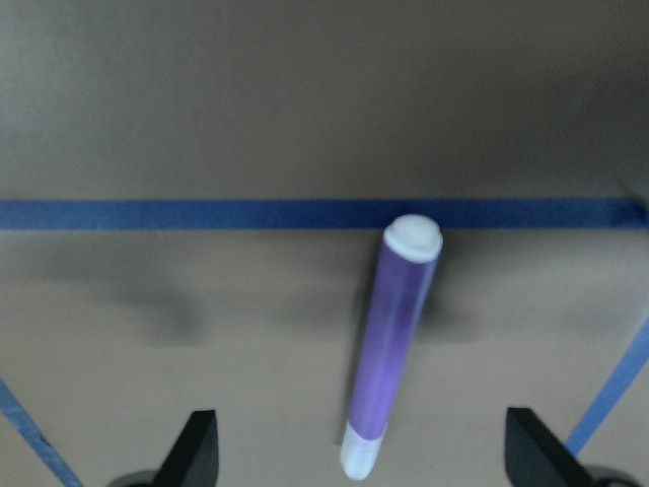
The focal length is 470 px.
Q: Lining up with the purple pen — what's the left/right and up/down move for the gripper?
A: Right: 0.9 cm, up: 6.1 cm
